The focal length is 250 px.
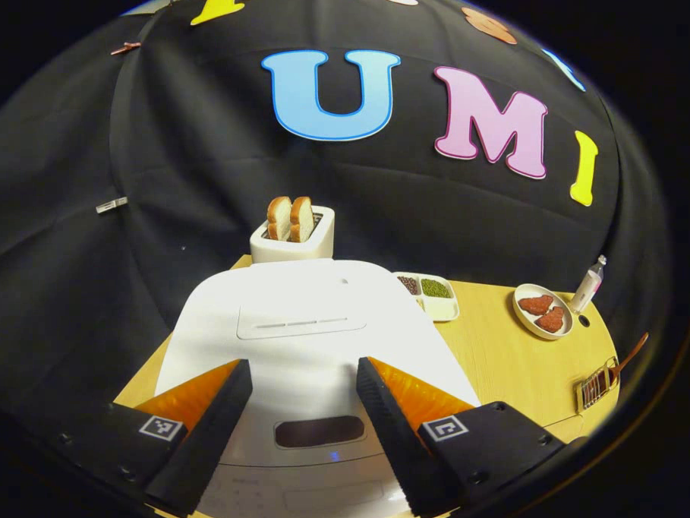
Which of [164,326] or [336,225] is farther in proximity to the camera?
[164,326]

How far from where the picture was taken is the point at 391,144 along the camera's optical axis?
48.6 cm

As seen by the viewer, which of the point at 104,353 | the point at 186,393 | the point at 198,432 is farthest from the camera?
the point at 104,353

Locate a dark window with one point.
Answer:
(319, 432)

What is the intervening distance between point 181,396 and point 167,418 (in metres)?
0.022

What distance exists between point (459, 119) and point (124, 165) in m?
0.905

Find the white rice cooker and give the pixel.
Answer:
(300, 322)

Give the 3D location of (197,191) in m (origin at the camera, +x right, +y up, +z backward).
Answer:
(-0.397, 0.221, -0.556)

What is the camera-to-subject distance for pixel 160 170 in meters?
0.493

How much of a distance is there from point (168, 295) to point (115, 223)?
1.129 feet

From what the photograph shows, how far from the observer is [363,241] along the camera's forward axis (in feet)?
2.014

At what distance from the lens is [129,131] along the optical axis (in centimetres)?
38.9

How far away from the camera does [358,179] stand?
538 mm

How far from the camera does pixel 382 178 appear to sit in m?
0.531

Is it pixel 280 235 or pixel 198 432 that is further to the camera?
pixel 280 235

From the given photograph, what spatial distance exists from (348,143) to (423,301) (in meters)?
0.432

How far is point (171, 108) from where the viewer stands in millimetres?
401

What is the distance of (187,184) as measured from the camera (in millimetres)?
539

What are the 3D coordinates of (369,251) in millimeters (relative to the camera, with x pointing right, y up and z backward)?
(64, 23, -626)
